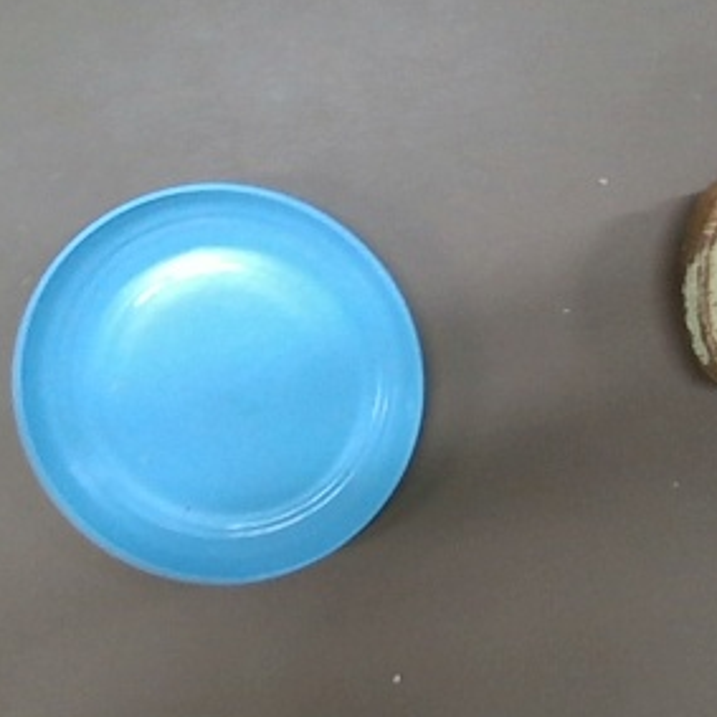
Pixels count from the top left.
(1) For the blue plate, is its width over 300 mm?
(A) Yes (B) No
Solution: B
(2) What depth does the camera see the blue plate at?
(A) 498 mm (B) 3986 mm (C) 996 mm (D) 1992 mm
Solution: A
